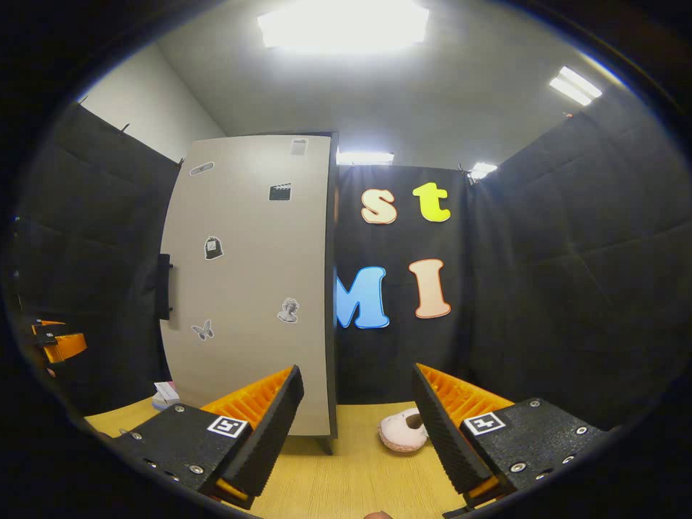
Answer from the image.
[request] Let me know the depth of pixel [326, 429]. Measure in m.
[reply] 0.362
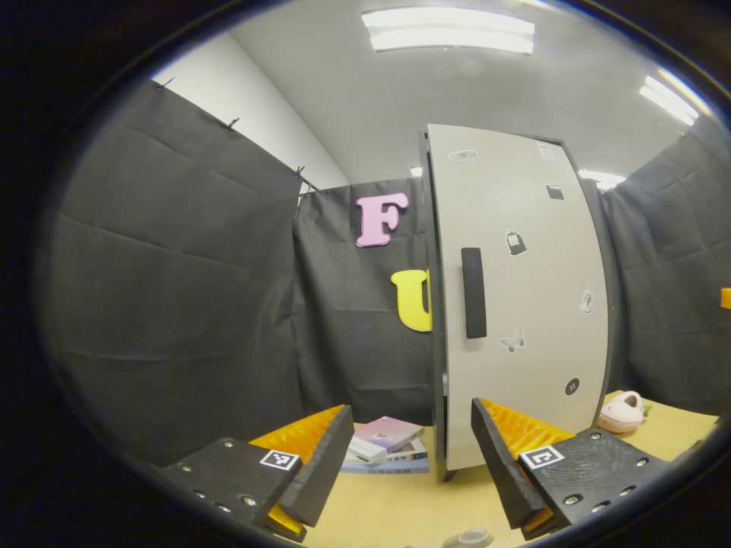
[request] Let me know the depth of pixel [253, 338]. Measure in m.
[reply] 0.911
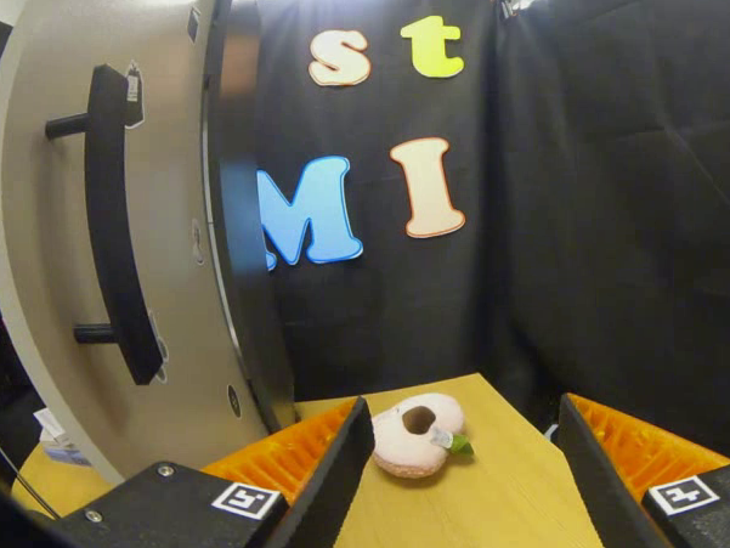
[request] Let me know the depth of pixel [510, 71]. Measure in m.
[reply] 0.939
